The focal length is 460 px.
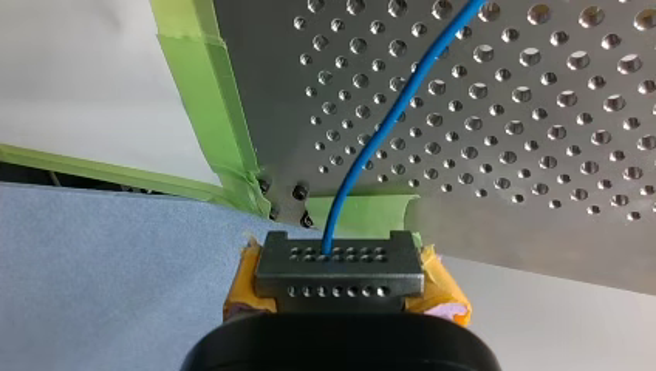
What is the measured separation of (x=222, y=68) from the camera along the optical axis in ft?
0.909

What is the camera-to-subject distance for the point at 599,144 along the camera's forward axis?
9.23 inches

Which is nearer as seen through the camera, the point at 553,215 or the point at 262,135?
the point at 553,215

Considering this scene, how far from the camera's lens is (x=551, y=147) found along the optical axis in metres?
0.244

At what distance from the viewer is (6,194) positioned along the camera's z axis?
0.437 metres

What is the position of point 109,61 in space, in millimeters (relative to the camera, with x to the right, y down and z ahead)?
(-144, -90, 305)

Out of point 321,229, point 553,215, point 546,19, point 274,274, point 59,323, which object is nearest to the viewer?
point 274,274

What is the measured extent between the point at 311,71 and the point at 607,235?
0.645ft

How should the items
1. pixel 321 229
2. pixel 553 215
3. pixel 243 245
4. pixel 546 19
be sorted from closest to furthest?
pixel 546 19
pixel 553 215
pixel 321 229
pixel 243 245

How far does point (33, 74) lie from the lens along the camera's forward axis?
13.55 inches

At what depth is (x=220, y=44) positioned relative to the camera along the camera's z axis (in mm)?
264

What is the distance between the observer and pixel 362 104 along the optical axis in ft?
0.860

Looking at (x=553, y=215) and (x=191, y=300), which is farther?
(x=191, y=300)

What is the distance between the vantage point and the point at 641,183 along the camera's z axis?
242 millimetres

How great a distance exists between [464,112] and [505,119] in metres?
0.020

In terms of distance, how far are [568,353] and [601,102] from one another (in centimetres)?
25.8

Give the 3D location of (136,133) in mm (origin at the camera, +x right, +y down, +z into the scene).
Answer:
(-146, -49, 354)

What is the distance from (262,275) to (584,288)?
11.55 inches

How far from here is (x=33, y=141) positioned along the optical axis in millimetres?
416

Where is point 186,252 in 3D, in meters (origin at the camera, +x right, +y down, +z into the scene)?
(-0.136, 0.051, 0.441)

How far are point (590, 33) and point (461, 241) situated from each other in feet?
0.521

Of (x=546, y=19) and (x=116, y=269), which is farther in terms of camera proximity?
(x=116, y=269)

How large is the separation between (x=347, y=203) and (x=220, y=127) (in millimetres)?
101
